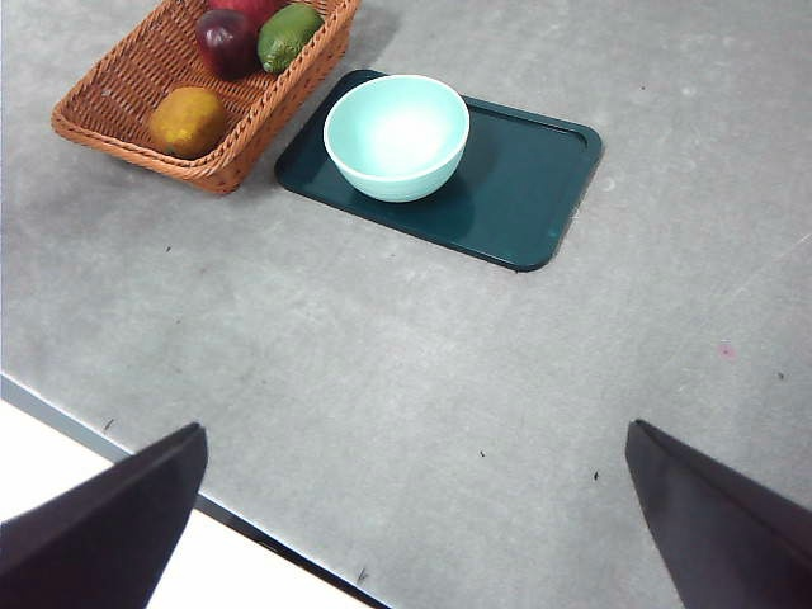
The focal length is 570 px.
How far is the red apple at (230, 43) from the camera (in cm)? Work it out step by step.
Actual size ≈ 5.5 cm
Edge pixels: (199, 45), (257, 42)
Apparent size = √((257 - 199)² + (45 - 42)²) = 58 px
Depth = focal length · actual size / apparent size = 570 · 5.5 / 58 = 54.1 cm
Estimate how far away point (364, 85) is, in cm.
49.4
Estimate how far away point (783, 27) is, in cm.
56.9
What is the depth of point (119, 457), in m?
0.413
